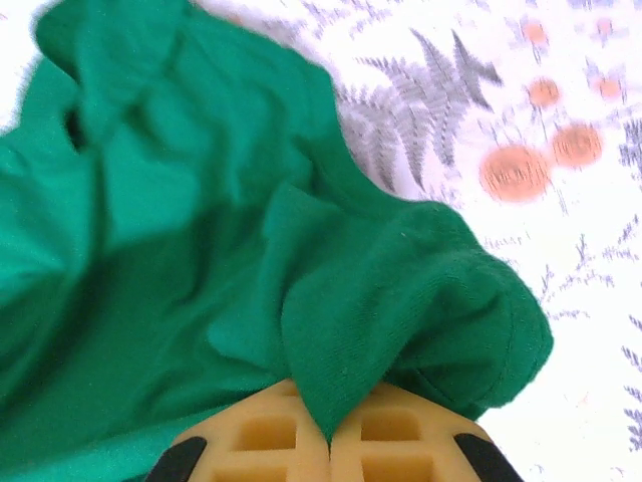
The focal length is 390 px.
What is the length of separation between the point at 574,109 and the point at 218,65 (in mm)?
233

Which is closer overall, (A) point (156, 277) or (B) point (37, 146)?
(A) point (156, 277)

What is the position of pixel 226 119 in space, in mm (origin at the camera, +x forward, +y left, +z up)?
(262, 66, 81)

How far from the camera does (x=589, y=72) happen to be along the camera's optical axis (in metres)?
0.24

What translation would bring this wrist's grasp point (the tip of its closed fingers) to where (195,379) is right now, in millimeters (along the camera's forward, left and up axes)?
(122, 73, -41)

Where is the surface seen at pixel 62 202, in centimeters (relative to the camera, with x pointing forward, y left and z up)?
(26.3, 17.7, 2.6)

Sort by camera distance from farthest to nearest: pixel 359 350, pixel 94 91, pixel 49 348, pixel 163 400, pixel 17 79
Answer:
pixel 17 79 → pixel 94 91 → pixel 49 348 → pixel 163 400 → pixel 359 350

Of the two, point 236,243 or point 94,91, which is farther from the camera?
point 94,91

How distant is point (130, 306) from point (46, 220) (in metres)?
0.09

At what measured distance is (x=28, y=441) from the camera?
22.7cm

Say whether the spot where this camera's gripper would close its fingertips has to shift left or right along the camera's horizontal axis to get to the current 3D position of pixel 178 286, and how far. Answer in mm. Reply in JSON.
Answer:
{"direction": "left", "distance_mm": 92}

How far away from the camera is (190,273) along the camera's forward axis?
0.799ft

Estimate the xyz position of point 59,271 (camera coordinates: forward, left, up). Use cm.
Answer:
(25.5, 17.4, -2.0)

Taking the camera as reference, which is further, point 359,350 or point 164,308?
point 164,308

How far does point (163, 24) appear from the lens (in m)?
0.28

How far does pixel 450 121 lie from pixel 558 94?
0.221 ft

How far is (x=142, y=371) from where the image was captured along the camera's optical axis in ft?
0.76

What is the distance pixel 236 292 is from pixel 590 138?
23.4 centimetres

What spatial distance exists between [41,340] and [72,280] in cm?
4.0

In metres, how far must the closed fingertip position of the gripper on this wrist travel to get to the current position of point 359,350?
0.02

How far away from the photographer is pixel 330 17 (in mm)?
276

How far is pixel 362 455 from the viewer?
59 mm

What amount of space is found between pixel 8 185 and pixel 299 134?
208 millimetres

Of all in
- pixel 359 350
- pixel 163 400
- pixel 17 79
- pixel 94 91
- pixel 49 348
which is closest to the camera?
pixel 359 350

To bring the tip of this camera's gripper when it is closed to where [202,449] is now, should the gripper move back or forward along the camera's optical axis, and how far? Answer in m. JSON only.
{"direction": "back", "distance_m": 0.033}

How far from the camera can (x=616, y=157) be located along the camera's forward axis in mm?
231

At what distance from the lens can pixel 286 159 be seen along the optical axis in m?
0.25
